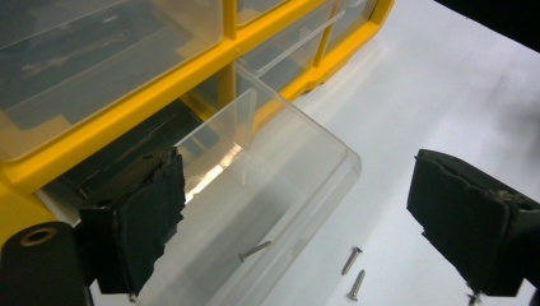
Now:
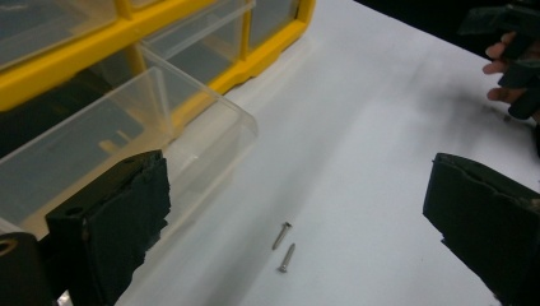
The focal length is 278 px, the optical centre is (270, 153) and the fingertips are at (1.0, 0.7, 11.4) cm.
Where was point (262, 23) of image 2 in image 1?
[339, 26]
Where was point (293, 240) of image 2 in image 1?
[362, 267]
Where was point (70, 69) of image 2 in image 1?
[178, 92]
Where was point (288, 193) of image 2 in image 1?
[358, 214]
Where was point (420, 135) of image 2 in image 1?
[500, 160]
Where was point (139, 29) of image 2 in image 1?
[240, 48]
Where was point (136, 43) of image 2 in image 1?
[234, 61]
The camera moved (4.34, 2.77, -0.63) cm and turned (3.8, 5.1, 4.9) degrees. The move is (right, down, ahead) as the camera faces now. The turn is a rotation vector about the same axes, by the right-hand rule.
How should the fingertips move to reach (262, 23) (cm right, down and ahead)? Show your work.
Match in image 1: (339, 26)
Lens distortion: small
Corrected for the turn = (339, 26) rotated by (-3.8, -5.1, -4.9) degrees = (302, 45)
Shift in x = 302 - 262 = 40 px
Pixels from centre = 302 - 270 = 32 px
Depth = (focal length · move right - pixels from centre · move ahead) / shift = (278 · 4.34 - 32 · (-0.63)) / 40 = (1206.52 - (-20.16)) / 40 = 1226.68 / 40 = 30.7 cm
Right of the camera = (x - centre x) · depth / focal length = (262 - 270) · 30.7 / 278 = -0.9 cm
Down from the camera = (y - centre y) · depth / focal length = (23 - 153) · 30.7 / 278 = -14.4 cm
Offset = (right, down, depth) - fingertips = (-0.9, -14.4, 30.7) - (1.0, 0.7, 11.4) = (-1.9, -15.1, 19.3) cm
Is that point where the fingertips would close? no
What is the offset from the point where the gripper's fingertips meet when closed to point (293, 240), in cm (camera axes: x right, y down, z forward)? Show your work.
Match in image 1: (362, 267)
Lens distortion: small
Corrected for the turn = (362, 267) rotated by (-3.8, -5.1, -4.9) degrees = (348, 278)
Shift in x = 348 - 293 = 55 px
Pixels from centre = 348 - 270 = 78 px
Depth = (focal length · move right - pixels from centre · move ahead) / shift = (278 · 4.34 - 78 · (-0.63)) / 55 = (1206.52 - (-49.14)) / 55 = 1255.66 / 55 = 22.8 cm
Right of the camera = (x - centre x) · depth / focal length = (293 - 270) · 22.8 / 278 = 1.9 cm
Down from the camera = (y - centre y) · depth / focal length = (240 - 153) · 22.8 / 278 = 7.1 cm
Offset = (right, down, depth) - fingertips = (1.9, 7.1, 22.8) - (1.0, 0.7, 11.4) = (0.9, 6.4, 11.4) cm
Is that point where the fingertips would close? no
